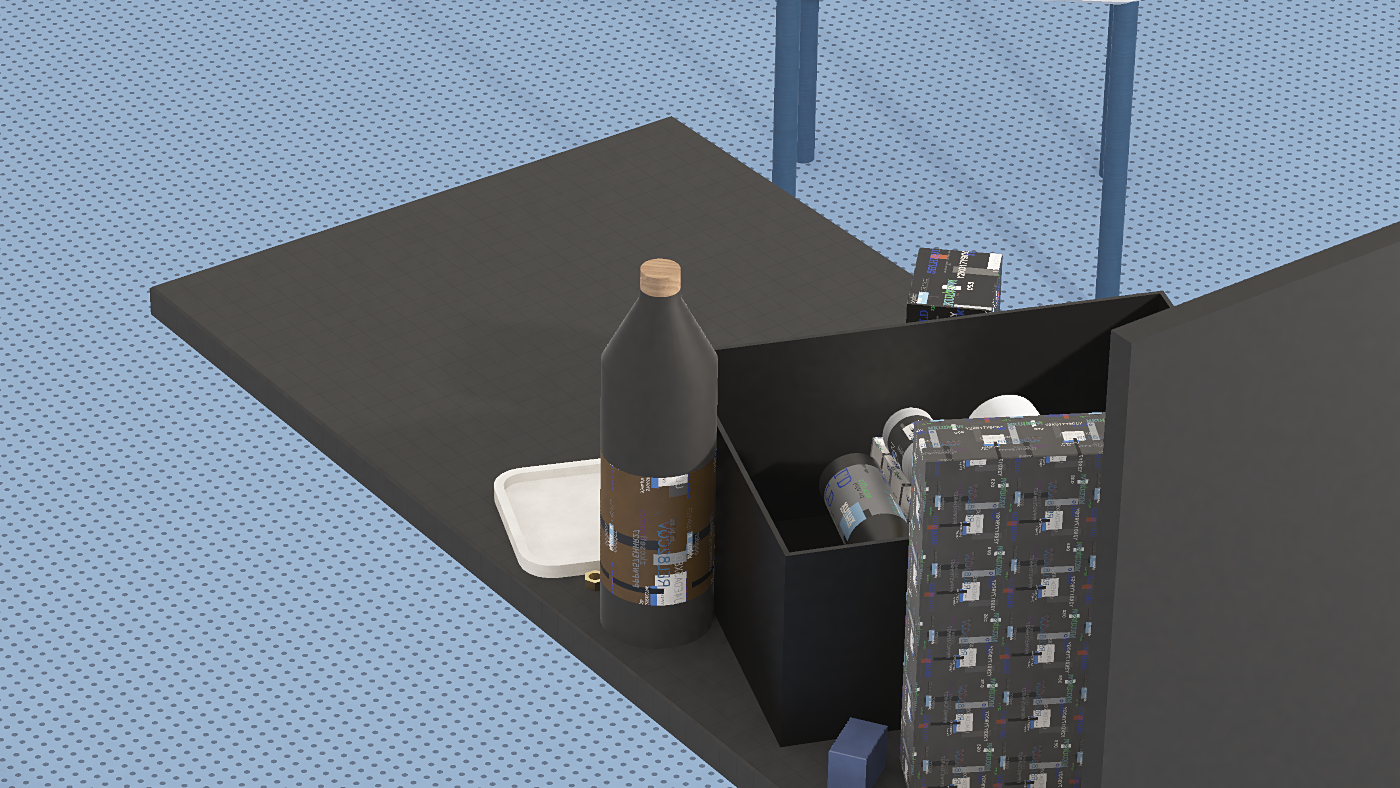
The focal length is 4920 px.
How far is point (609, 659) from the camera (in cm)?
377.1
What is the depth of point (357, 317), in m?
4.201
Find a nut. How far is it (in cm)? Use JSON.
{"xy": [592, 580], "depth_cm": 384.1}
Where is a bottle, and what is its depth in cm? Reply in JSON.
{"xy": [658, 469], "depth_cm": 369.2}
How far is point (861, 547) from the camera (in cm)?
359.3
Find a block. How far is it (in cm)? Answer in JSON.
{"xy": [857, 755], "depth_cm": 359.6}
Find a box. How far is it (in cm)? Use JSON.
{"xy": [1000, 600], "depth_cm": 352.3}
